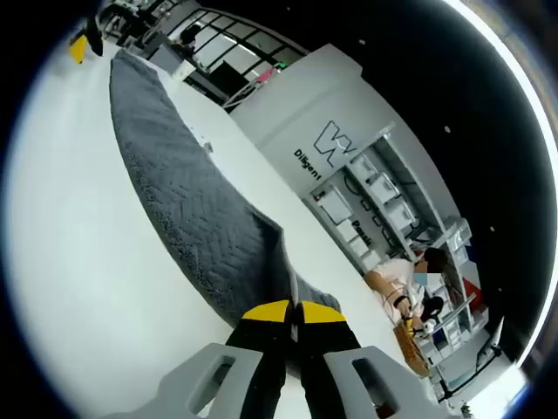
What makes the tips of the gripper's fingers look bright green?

They aren't green; they're yellow and black.

What distance is the towel at pixel (174, 183) from the camera at?

0.18 m

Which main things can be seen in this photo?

Gripper, folded cloth, white table, shelves with bins, a person, wall lettering

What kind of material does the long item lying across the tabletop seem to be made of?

Textured fabric

